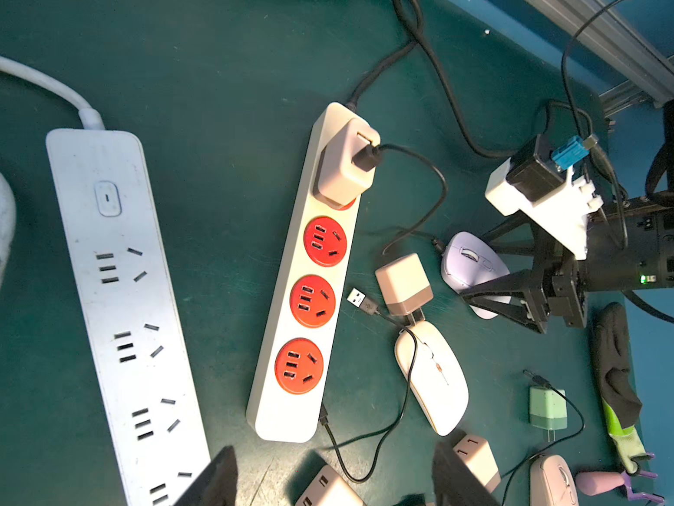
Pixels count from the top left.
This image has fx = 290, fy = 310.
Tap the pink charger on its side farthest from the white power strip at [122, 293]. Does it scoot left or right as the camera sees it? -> left
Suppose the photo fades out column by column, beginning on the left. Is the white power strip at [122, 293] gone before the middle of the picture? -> yes
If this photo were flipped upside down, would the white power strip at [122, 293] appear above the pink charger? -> yes
